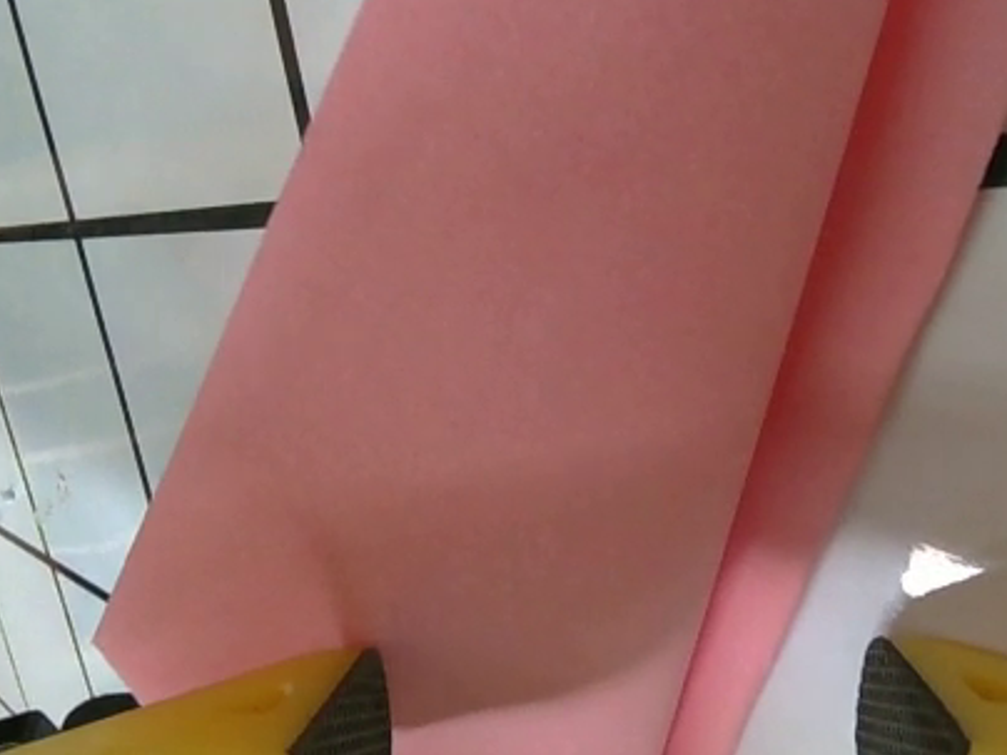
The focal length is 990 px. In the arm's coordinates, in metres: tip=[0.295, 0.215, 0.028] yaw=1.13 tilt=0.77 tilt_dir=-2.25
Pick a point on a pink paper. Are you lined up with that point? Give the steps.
Pink paper: at (472, 432)
Spot straight below the gripper: (672, 660)
Offset right in the picture ≈ -0.009 m
Offset up in the picture ≈ 0.027 m
Picture right, in the arm's axes = (cos(yaw), sin(yaw)) = (cos(1.13), sin(1.13)) = (0.427, 0.904)
Picture up, in the arm's axes = (-sin(yaw), cos(yaw)) = (-0.904, 0.427)
Move = offset right × picture right + offset up × picture up = -0.009 × (0.427, 0.904) + 0.027 × (-0.904, 0.427) = (-0.028, 0.003) m
New position = tip + move = (0.295, 0.215) + (-0.028, 0.003) = (0.267, 0.218) m
Distance to move = √((-0.028)² + 0.003²) = 0.028 m
Lined up (within 0.02 m)? 0.028 ≥ 0.02, so no
